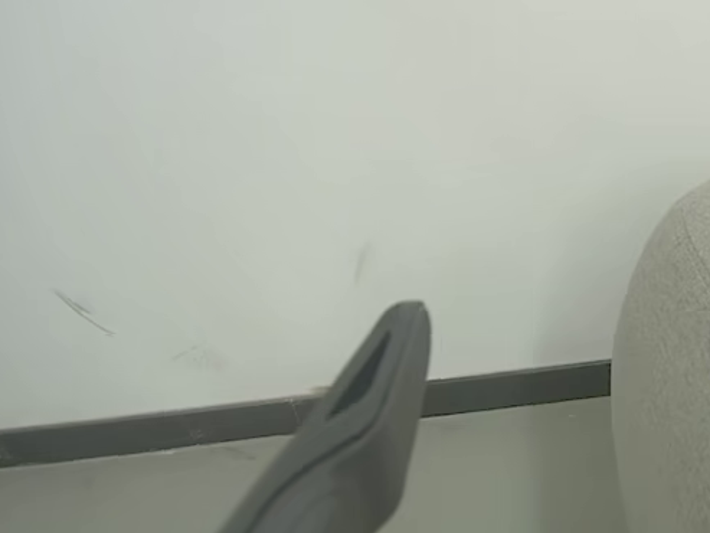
> Which one is more in the foreground, the dark baseboard at (186, 417) or point (651, 20)?
A: the dark baseboard at (186, 417)
B: point (651, 20)
B
> How far back from the lens is point (81, 79)?
A: 67.2 centimetres
B: 9.8 centimetres
C: 35.3 centimetres
D: 18.6 centimetres
A
> What is the direct line distance between point (202, 180) and point (664, 182)?
A: 22.7 centimetres
B: 42.3 centimetres
C: 12.2 centimetres
B
> how far away is point (324, 159) from the camera in this shot
A: 47.4 centimetres
B: 67.3 centimetres
B
> Compute the depth of point (509, 211) in camera coordinates.
A: 264.1 centimetres
B: 167.2 centimetres
C: 67.0 centimetres
D: 105.9 centimetres
C
> What's the camera's distance to point (235, 332)?
A: 150.3 centimetres
B: 78.2 centimetres
B
> Point (235, 332) and the dark baseboard at (186, 417): distance?
A: 5.1 centimetres
B: 8.3 centimetres
C: 21.8 centimetres
D: 13.5 centimetres
D
> distance from point (81, 79) to point (324, 159)?
A: 20.2 centimetres
B: 39.0 centimetres
A
